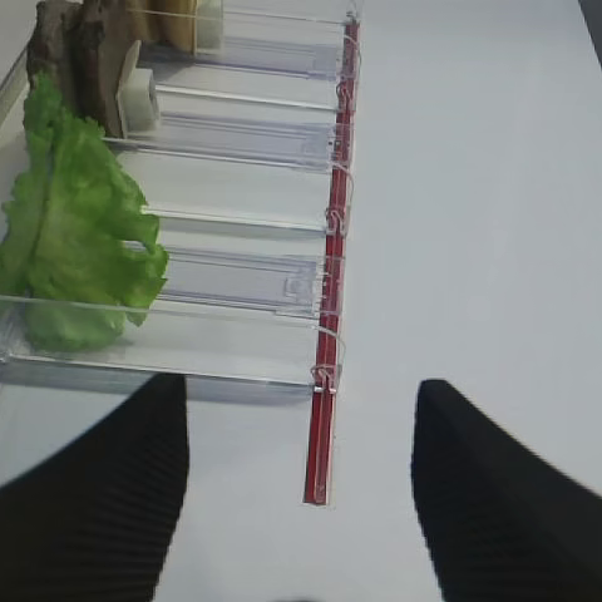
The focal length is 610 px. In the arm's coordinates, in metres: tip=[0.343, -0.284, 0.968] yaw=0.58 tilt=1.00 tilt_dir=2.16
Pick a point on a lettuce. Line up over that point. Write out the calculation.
Lettuce: pixel (74, 237)
Spot straight below the gripper: (310, 574)
Error right in the image ≈ -0.114 m
Error up in the image ≈ 0.139 m
Image right, in the arm's axes = (cos(yaw), sin(yaw)) = (cos(0.58), sin(0.58)) = (0.836, 0.548)
Image up, in the arm's axes = (-sin(yaw), cos(yaw)) = (-0.548, 0.836)
Move = error right × image right + error up × image up = -0.114 × (0.836, 0.548) + 0.139 × (-0.548, 0.836) = (-0.171, 0.054) m
Goal = tip + move = (0.343, -0.284) + (-0.171, 0.054) = (0.172, -0.230) m
Distance to move = √((-0.171)² + 0.054²) = 0.179 m
Lined up already (within 0.02 m)? 0.179 ≥ 0.02, so no
